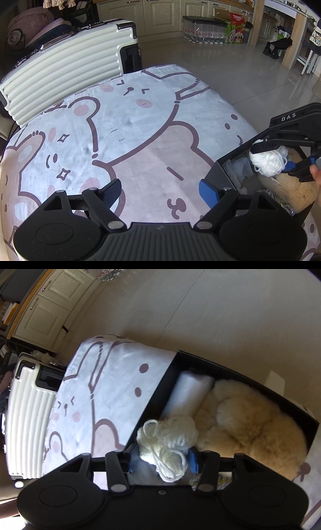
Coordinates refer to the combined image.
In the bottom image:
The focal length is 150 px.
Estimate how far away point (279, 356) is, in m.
0.296
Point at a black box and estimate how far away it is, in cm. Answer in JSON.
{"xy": [154, 397], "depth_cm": 16.7}
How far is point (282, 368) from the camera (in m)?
0.289
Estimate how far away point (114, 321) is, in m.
0.623
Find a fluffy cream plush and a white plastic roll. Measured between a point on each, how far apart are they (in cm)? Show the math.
Fluffy cream plush: at (250, 426), depth: about 11.2 cm
White plastic roll: at (186, 393), depth: about 16.6 cm
Difference in the image plane: about 5.8 cm
Depth difference = 16.6 - 11.2 = 5.4 cm
Straight-line distance = sqrt(difference in the image plane^2 + depth difference^2) = sqrt(5.8^2 + 5.4^2) = 7.9 cm
